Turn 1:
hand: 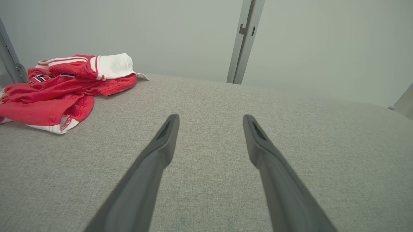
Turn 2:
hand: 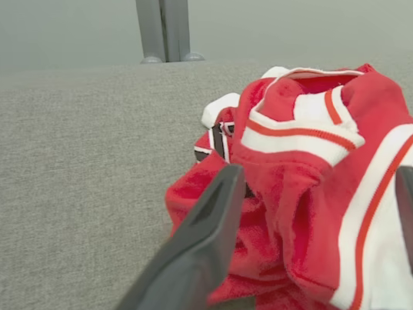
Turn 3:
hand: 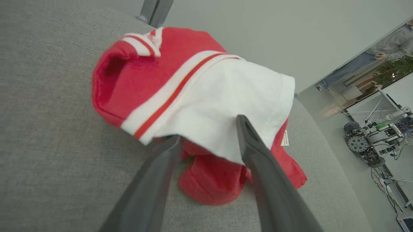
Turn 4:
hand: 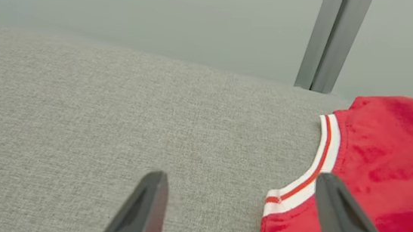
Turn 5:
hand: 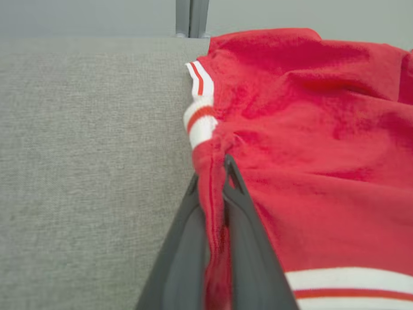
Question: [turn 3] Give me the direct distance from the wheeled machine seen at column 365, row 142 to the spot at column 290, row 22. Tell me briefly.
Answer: Roughly 2.668 m in a straight line.

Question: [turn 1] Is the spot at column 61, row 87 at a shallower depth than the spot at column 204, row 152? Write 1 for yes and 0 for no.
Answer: 0

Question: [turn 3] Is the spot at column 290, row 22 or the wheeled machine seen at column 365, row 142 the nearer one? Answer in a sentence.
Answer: The nearer one is the spot at column 290, row 22.

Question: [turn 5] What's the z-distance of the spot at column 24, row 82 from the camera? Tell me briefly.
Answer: Maybe 0.175 m.

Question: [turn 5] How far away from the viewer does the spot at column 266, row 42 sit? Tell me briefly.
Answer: 0.194 m.

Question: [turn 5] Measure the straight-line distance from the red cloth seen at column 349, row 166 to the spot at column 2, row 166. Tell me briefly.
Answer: approx 0.220 m

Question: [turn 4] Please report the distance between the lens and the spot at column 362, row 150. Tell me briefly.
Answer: 0.268 m or so.

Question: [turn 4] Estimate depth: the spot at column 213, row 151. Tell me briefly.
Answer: Close to 0.259 m.

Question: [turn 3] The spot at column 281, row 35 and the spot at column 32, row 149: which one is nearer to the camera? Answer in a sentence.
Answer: The spot at column 32, row 149 is closer.

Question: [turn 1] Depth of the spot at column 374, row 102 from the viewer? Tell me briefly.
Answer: Depth: 0.832 m.

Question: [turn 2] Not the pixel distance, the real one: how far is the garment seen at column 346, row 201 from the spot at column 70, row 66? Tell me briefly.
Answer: Roughly 0.599 m.

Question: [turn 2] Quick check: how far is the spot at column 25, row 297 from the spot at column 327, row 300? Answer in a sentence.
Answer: It comes to 0.136 m.

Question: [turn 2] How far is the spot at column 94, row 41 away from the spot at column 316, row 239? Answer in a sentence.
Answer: I get 0.593 m.

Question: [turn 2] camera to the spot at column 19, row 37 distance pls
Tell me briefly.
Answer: Estimated at 0.617 m.

